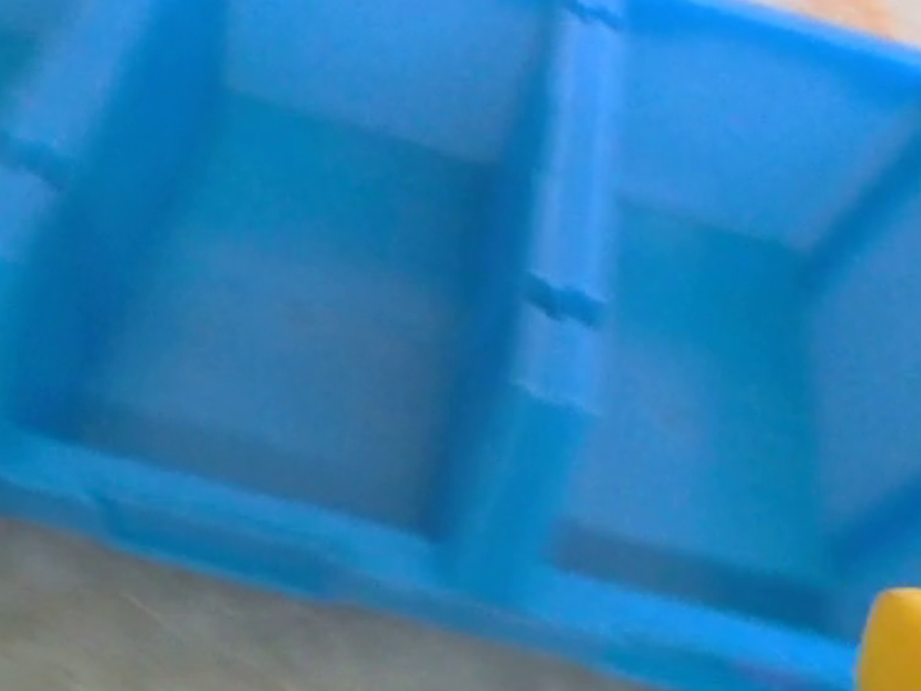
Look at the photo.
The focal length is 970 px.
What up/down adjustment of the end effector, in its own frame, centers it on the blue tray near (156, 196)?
Down by 6.1 cm.
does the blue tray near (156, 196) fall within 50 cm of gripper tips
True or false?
True.
